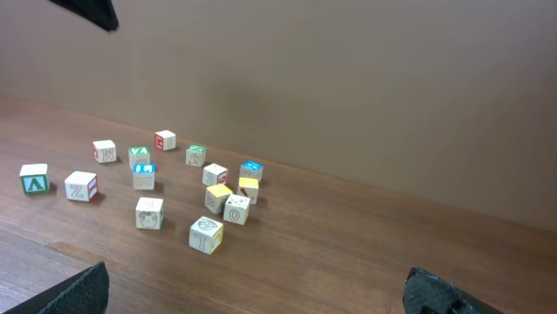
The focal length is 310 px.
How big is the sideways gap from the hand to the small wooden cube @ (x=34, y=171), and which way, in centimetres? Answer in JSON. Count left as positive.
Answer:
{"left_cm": 31}
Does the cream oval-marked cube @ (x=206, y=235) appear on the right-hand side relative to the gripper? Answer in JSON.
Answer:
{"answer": false}
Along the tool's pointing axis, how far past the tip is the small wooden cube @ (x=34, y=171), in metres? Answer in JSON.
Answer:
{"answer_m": 0.31}
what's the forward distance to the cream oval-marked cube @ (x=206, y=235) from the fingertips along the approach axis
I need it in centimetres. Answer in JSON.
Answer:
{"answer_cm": 22}
